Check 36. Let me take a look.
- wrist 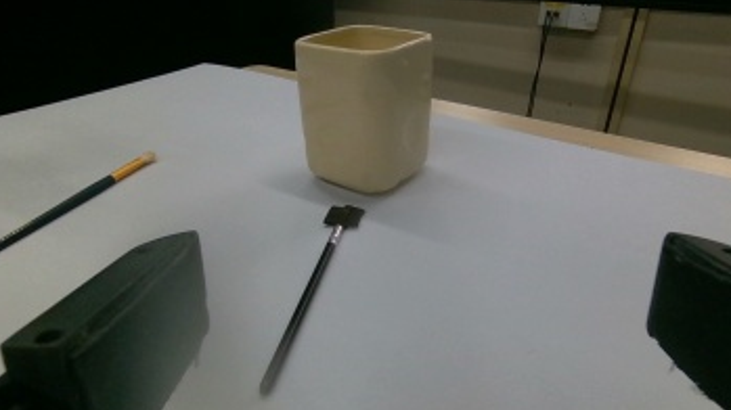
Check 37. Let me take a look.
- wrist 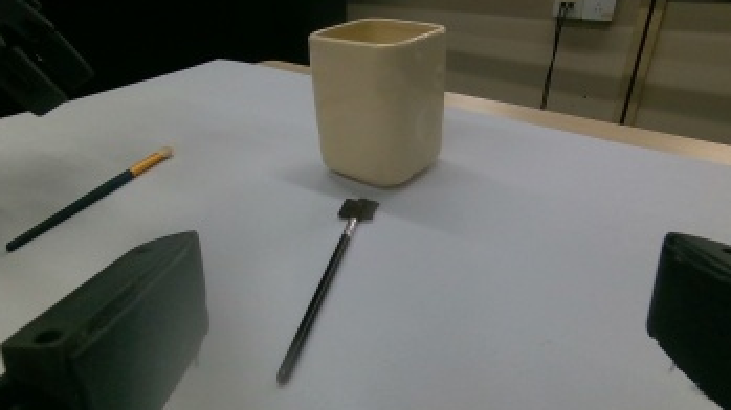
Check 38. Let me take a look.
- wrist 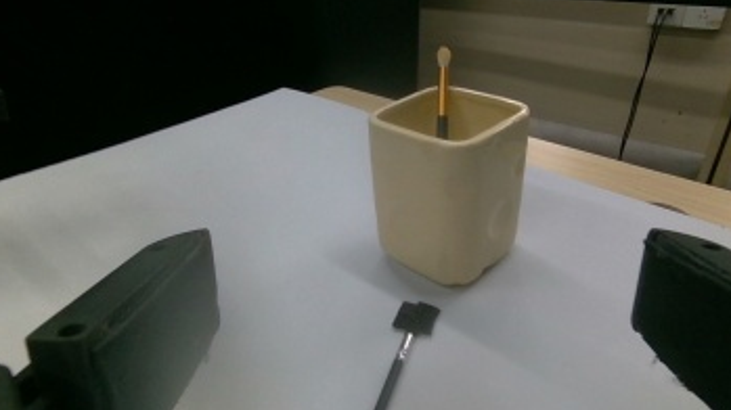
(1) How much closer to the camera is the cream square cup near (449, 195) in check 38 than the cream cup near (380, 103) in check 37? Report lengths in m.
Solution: 0.048
